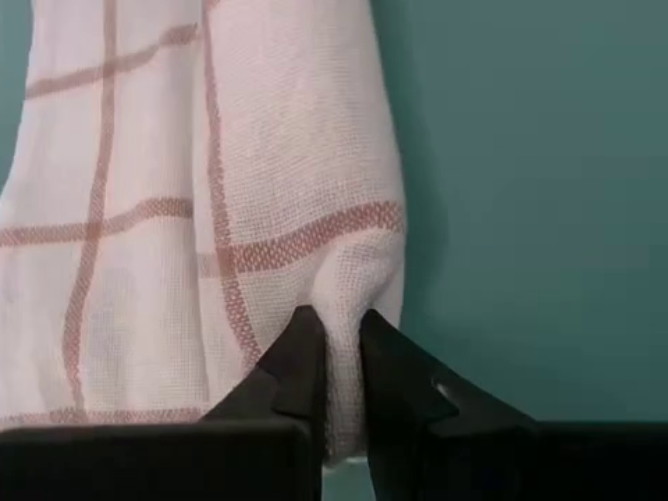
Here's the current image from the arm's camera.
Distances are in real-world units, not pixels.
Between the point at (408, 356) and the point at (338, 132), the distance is 5.7 cm.
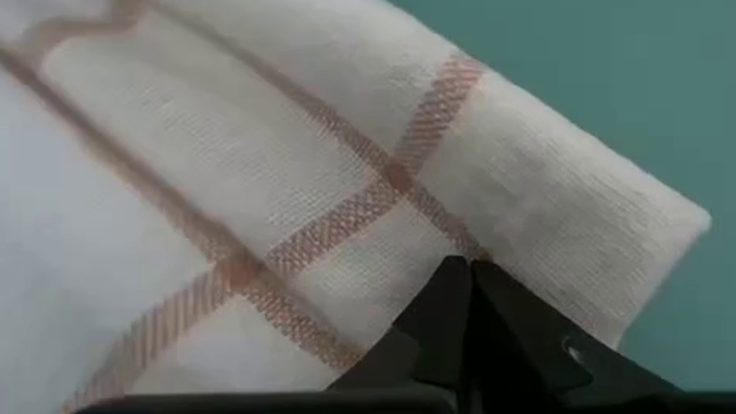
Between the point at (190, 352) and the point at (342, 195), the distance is 4.8 cm.
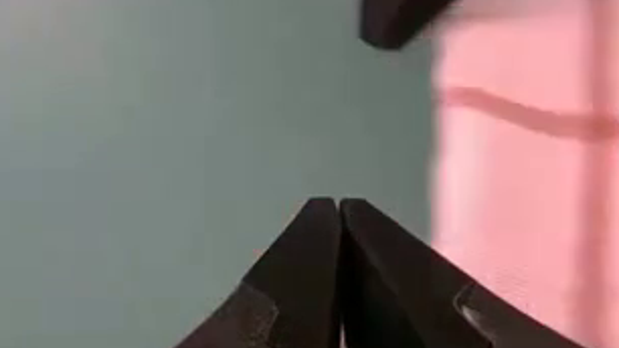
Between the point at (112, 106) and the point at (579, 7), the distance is 21.5 cm.
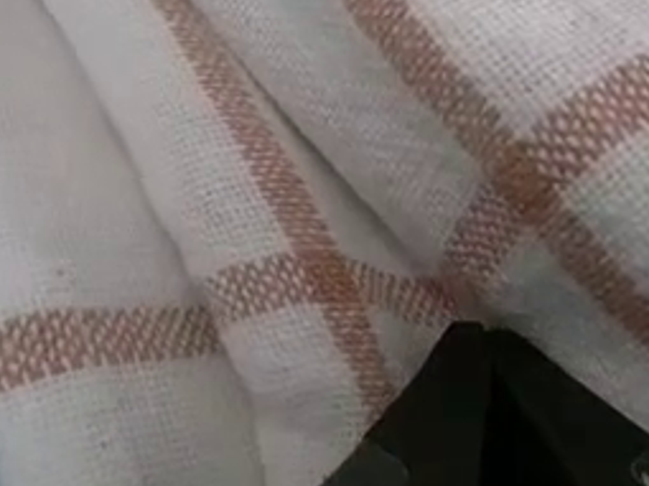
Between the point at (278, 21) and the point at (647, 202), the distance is 5.5 cm.
